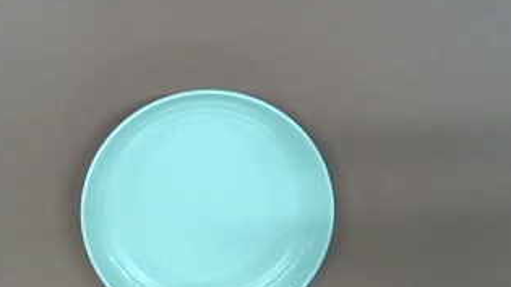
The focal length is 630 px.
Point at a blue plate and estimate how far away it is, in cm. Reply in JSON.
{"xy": [210, 200], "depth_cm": 50.6}
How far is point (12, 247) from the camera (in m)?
0.51
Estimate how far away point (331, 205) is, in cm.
49.6
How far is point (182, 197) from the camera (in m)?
0.51
